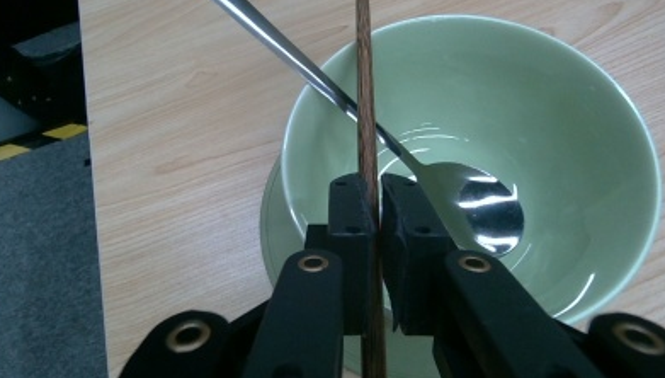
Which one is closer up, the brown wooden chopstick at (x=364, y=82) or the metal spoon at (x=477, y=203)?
Pretty sure it's the brown wooden chopstick.

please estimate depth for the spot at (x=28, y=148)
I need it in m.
It's about 1.052 metres away.

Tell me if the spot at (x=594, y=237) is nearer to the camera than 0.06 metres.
no

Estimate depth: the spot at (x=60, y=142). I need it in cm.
Its depth is about 104.1 centimetres.

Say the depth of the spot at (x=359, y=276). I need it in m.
I'd say 0.079 metres.

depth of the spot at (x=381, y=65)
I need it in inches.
Around 6.2 inches.

